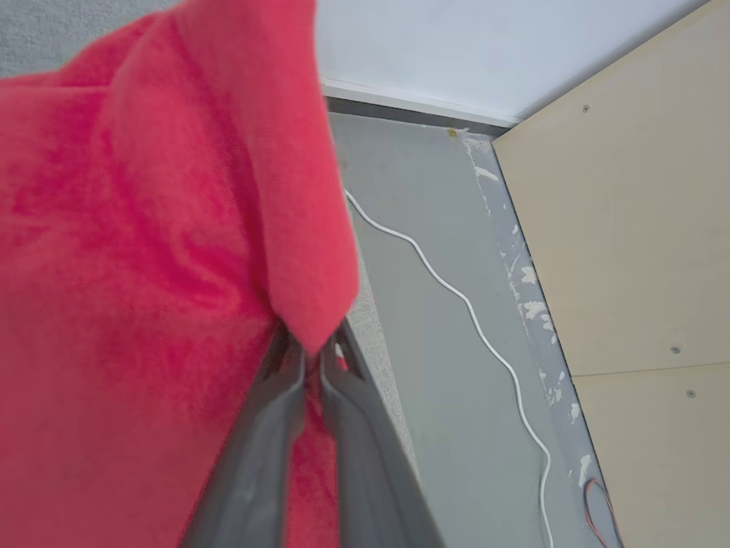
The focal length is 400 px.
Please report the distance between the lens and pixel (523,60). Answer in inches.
It's roughly 28 inches from the lens.
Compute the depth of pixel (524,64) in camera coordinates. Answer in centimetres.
Estimated at 73 centimetres.
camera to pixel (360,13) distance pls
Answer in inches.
Depth: 21 inches.
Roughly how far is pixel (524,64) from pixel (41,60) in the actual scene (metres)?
They're about 0.75 metres apart.
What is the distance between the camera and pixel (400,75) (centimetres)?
About 68 centimetres.
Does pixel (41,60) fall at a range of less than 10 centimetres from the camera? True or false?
False.
